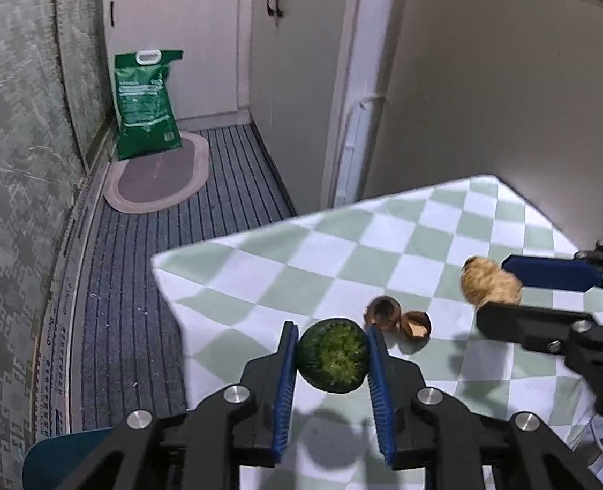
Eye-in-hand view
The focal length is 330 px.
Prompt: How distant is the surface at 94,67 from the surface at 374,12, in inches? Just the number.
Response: 44

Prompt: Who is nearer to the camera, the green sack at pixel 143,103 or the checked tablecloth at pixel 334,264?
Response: checked tablecloth

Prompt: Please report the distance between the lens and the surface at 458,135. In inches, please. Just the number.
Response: 13

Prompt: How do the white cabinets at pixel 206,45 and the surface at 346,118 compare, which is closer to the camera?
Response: surface at 346,118

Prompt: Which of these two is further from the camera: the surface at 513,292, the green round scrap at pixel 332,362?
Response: surface at 513,292

